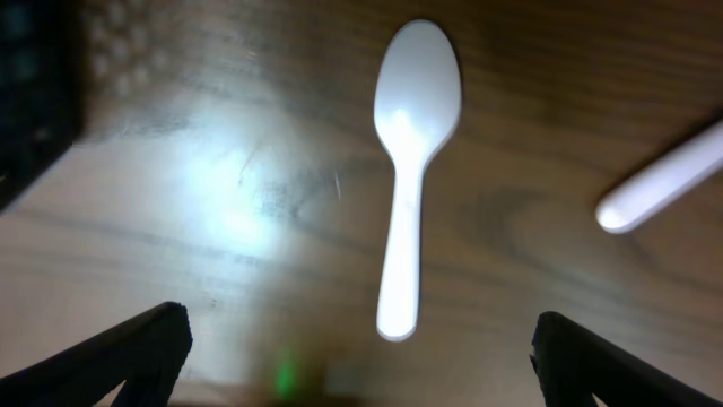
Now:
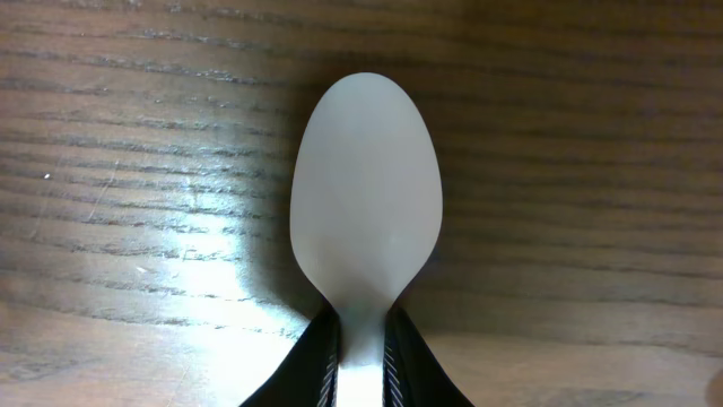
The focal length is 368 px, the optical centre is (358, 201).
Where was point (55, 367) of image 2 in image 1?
[170, 129]
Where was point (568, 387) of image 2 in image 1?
[504, 184]
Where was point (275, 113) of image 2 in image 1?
out of view
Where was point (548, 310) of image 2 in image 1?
[500, 124]
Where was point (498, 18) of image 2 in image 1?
out of view
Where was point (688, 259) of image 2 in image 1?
[587, 98]
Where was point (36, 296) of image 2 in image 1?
[168, 69]
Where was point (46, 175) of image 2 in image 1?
out of view
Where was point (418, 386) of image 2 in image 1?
on the gripper
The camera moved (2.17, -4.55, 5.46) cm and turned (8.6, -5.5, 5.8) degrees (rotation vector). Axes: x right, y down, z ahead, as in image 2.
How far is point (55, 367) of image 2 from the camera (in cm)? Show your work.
Match in image 1: (170, 129)
Lens distortion: small
Without the rotation = (170, 129) rotated by (-8.6, 5.5, -5.8) degrees = (212, 203)
Shift in y = 203 - 367 = -164 px
Pixels from centre = 203 - 201 = 2 px
Depth = (focal length * move down - pixels from centre * move ahead) / shift = (368 * (-4.55) - 2 * 5.46) / (-164) = (-1674.4 - 10.92) / (-164) = -1685.32 / (-164) = 10.3 cm
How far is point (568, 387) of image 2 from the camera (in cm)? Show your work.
Match in image 1: (504, 184)
Lens distortion: small
Without the rotation = (504, 184) rotated by (-8.6, 5.5, -5.8) degrees = (547, 223)
Shift in y = 223 - 387 = -164 px
Pixels from centre = 223 - 201 = 22 px
Depth = (focal length * move down - pixels from centre * move ahead) / shift = (368 * (-4.55) - 22 * 5.46) / (-164) = (-1674.4 - 120.12) / (-164) = -1794.52 / (-164) = 10.9 cm
